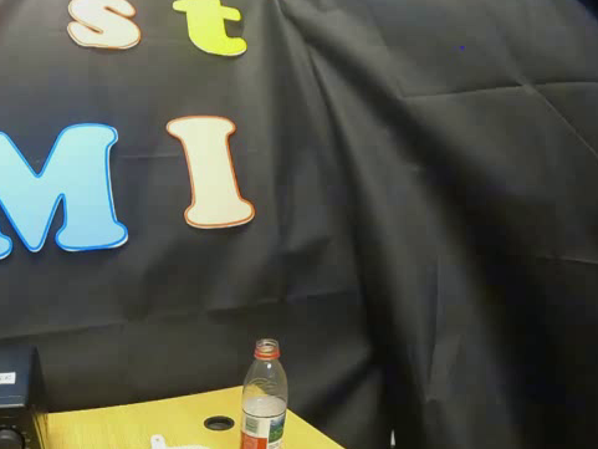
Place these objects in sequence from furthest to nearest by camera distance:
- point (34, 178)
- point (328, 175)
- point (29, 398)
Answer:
point (328, 175), point (34, 178), point (29, 398)

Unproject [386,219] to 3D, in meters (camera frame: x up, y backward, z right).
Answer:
(0.019, -0.887, 0.198)

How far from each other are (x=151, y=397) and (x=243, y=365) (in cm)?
20.3

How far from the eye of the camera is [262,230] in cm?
83.4

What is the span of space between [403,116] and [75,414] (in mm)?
968

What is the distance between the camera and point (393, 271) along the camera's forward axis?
0.860m

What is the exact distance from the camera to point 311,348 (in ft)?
2.835

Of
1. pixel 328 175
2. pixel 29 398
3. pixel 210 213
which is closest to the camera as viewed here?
pixel 29 398

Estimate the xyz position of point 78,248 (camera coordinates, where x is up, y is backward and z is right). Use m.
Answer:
(-0.039, -0.611, -0.374)

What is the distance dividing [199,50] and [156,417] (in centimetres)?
87.7

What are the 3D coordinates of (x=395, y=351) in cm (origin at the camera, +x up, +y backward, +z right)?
(-29.1, -84.2, 23.5)

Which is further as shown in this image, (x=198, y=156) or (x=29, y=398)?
(x=198, y=156)

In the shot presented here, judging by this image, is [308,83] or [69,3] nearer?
[69,3]

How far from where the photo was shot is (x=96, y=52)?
27.46 inches

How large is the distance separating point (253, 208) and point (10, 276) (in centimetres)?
49.7

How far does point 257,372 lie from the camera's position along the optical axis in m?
0.428

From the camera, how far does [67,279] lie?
1.946 ft

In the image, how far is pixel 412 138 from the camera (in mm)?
865

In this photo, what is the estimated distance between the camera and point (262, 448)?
1.364 ft

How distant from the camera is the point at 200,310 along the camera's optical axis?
72.8 centimetres

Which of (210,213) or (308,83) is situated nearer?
(210,213)

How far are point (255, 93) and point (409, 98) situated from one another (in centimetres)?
35.9

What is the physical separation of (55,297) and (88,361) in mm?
146
